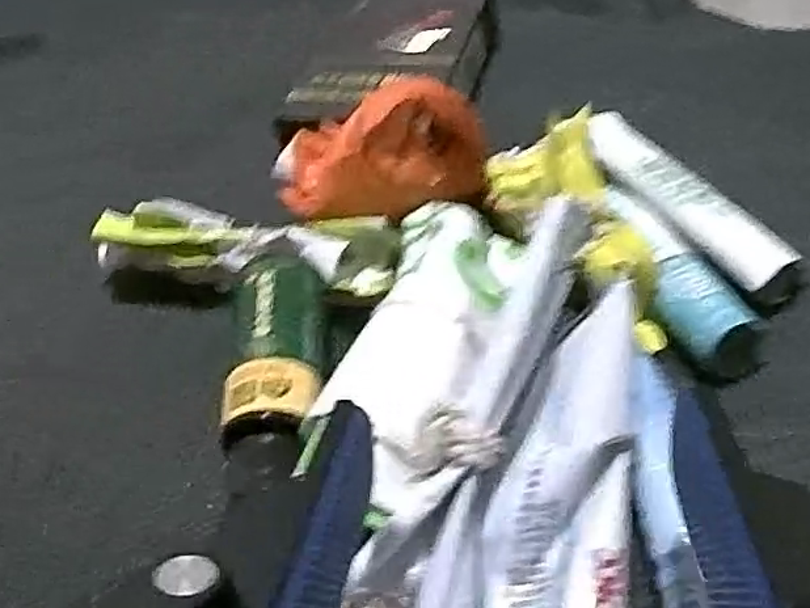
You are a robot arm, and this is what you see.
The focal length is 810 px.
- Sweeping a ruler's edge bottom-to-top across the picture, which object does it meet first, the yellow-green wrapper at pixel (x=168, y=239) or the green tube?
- The green tube
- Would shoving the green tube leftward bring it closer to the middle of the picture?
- No
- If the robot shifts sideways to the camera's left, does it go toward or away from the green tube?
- Toward
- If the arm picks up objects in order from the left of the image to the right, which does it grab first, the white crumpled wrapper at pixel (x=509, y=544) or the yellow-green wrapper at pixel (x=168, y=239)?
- The yellow-green wrapper
